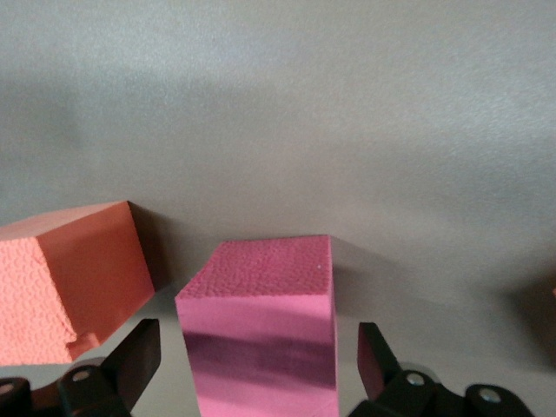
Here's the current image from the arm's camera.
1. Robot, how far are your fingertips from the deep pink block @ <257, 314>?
0.05 meters
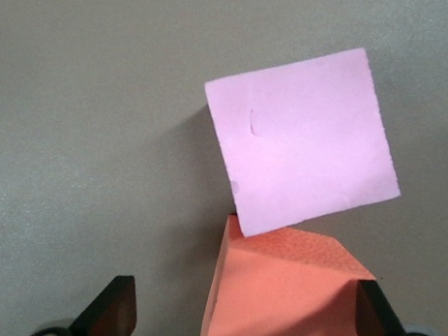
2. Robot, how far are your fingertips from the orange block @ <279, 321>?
0.03 meters
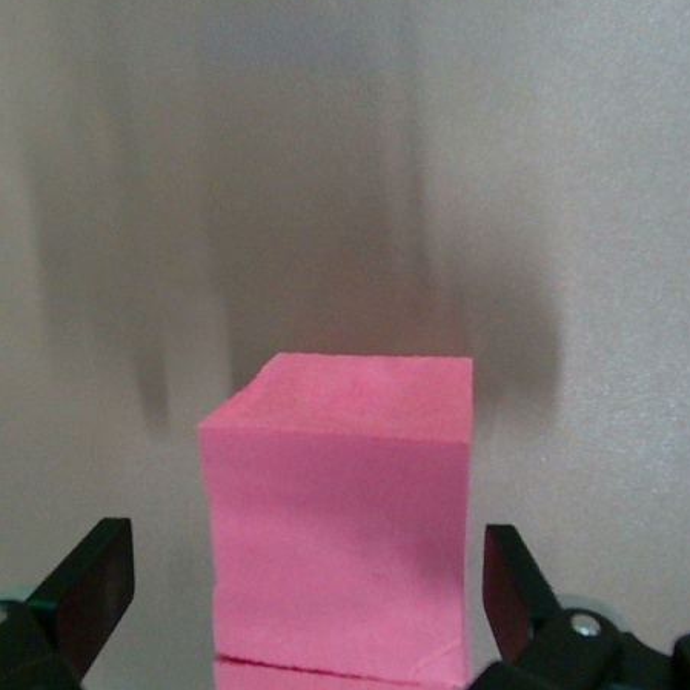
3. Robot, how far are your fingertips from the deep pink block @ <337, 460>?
0.05 meters
